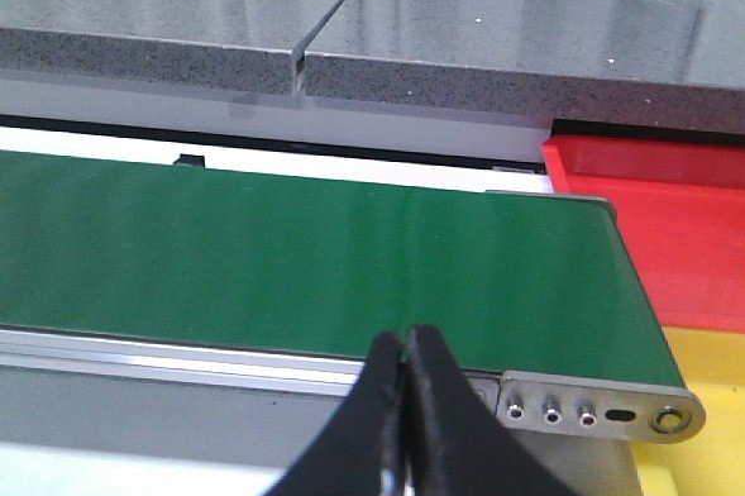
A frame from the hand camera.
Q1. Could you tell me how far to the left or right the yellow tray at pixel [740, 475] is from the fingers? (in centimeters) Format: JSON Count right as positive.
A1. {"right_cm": 15.6}

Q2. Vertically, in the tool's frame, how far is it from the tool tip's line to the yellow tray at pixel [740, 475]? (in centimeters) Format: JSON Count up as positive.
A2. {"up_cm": -15.0}

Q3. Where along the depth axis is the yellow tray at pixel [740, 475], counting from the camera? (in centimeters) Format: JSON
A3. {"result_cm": 29.6}

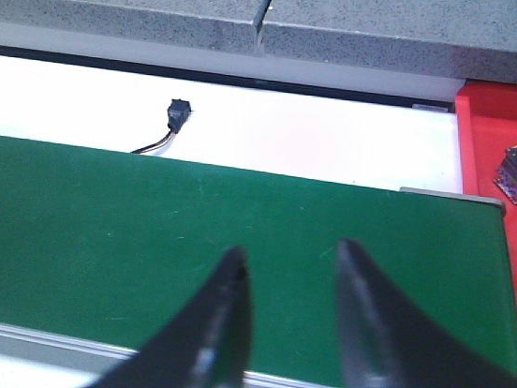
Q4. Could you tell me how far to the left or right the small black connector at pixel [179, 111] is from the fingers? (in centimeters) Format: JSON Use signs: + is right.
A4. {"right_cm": -12.2}

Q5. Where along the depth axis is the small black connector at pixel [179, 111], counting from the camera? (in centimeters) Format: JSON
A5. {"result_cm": 49.7}

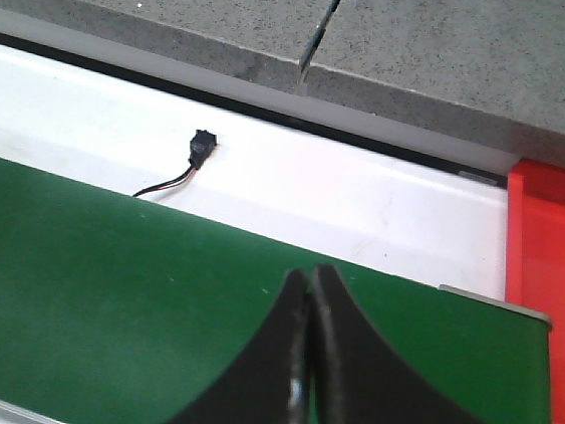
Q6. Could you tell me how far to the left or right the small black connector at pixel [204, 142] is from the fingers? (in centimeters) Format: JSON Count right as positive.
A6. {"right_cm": -10.7}

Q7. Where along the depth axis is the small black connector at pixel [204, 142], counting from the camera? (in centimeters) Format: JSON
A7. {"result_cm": 48.9}

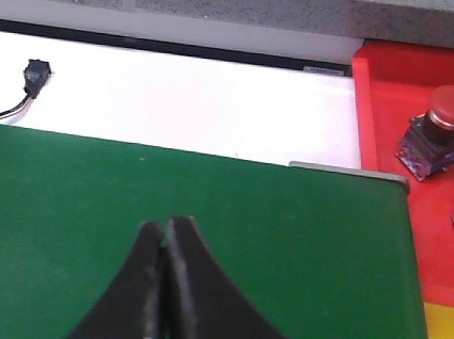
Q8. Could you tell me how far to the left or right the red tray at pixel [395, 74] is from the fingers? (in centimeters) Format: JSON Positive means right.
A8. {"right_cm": 21.4}

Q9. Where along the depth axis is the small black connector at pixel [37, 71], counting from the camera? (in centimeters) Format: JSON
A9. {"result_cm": 49.6}

